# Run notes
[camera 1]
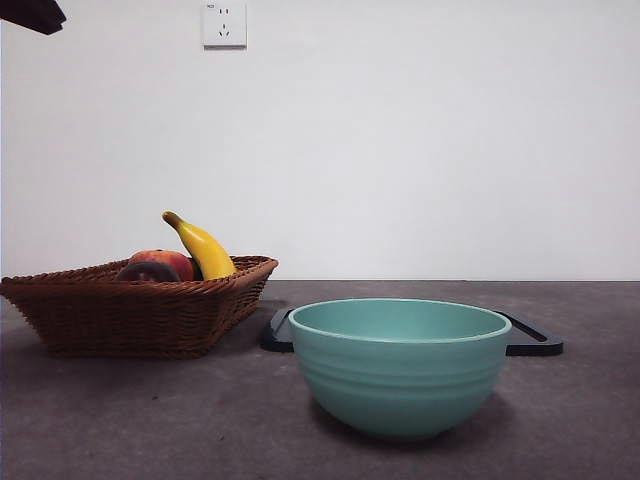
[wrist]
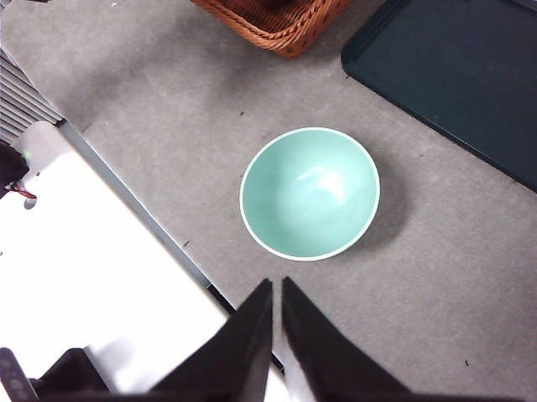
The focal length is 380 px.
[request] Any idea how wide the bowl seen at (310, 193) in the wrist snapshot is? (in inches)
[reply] 5.0 inches.
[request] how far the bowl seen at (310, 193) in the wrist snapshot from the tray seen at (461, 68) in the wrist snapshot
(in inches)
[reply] 7.5 inches.
